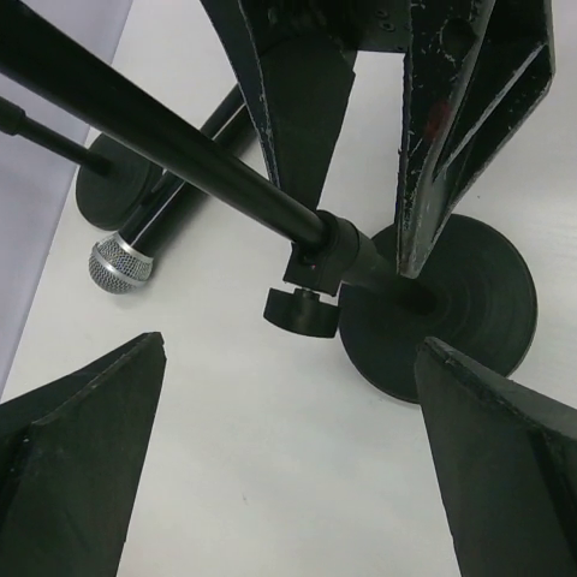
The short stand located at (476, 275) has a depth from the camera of twenty-six centimetres.
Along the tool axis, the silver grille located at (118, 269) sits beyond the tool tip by seventeen centimetres.
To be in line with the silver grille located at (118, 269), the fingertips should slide thirteen centimetres left.
